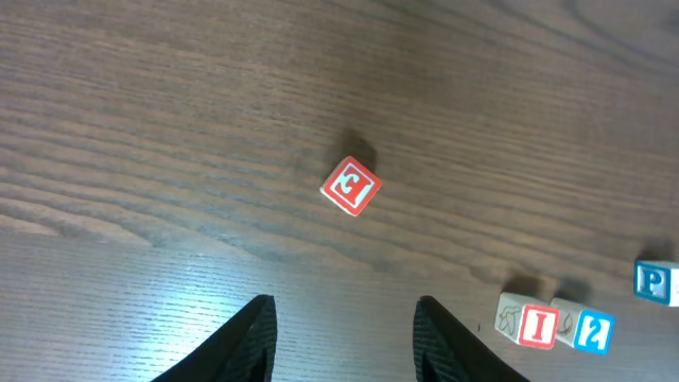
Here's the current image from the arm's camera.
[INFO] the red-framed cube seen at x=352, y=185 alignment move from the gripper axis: Right: 0.7 centimetres; down: 2.5 centimetres
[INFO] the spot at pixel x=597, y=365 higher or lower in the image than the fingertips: Lower
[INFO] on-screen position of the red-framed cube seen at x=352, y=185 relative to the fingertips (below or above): Above
